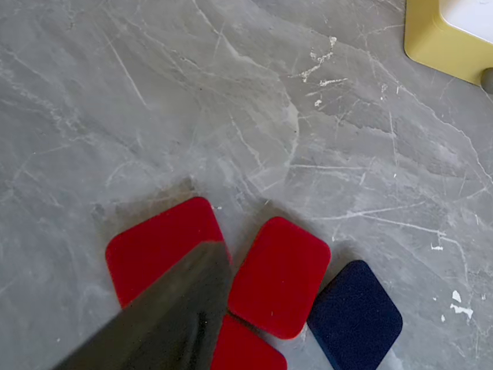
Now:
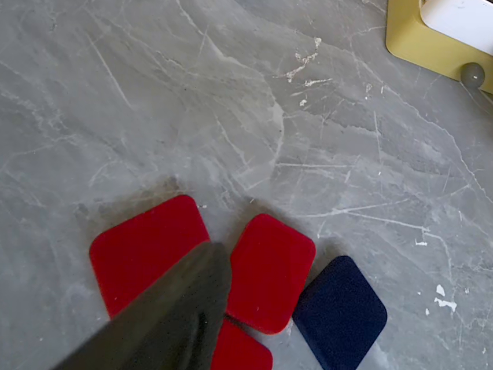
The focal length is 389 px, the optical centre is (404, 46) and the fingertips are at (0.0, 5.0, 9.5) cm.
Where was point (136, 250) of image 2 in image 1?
[151, 252]
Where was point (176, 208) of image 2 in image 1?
[190, 209]
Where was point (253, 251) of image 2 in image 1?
[267, 254]
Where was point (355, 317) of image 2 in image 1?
[370, 322]
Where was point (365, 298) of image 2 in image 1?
[380, 304]
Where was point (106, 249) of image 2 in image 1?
[121, 250]
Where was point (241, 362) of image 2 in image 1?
[254, 367]
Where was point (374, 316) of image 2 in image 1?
[388, 322]
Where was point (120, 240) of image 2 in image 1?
[135, 240]
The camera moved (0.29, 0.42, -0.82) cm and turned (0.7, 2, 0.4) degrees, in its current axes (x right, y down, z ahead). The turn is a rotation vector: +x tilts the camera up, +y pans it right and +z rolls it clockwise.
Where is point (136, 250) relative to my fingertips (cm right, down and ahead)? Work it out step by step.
Same point in image 1: (151, 252)
Lens distortion: small
With the camera's turn undone = (151, 252) rotated by (-0.7, -2, -0.4) degrees = (131, 265)
Parallax in y = 265 - 250 = 15 px
Pixels from centre = 265 - 46 = 219 px
Depth = (focal length × move down - pixels from centre × move ahead) / parallax = (389 × 0.42 - 219 × (-0.82)) / 15 = (163.38 - (-179.58)) / 15 = 342.96 / 15 = 22.9 cm
Right of the camera ≈ -15.8 cm
Down from the camera ≈ 11.3 cm
From the fingertips = (right, down, depth) - fingertips = (-15.8, 11.3, 22.9) - (0.0, 5.0, 9.5) = (-15.8, 6.3, 13.4) cm
Between the fingers? no
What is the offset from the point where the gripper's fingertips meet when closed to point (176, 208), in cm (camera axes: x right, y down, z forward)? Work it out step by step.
Same point in image 1: (190, 209)
Lens distortion: small
With the camera's turn undone = (190, 209) rotated by (-0.7, -2, -0.4) degrees = (172, 220)
Parallax in y = 220 - 208 = 12 px
Pixels from centre = 220 - 46 = 174 px
Depth = (focal length × move down - pixels from centre × move ahead) / parallax = (389 × 0.42 - 174 × (-0.82)) / 12 = (163.38 - (-142.68)) / 12 = 306.06 / 12 = 25.5 cm
Right of the camera ≈ -15.0 cm
Down from the camera ≈ 10.0 cm
From the fingertips = (right, down, depth) - fingertips = (-15.0, 10.0, 25.5) - (0.0, 5.0, 9.5) = (-15.0, 5.0, 16.0) cm
Between the fingers? no
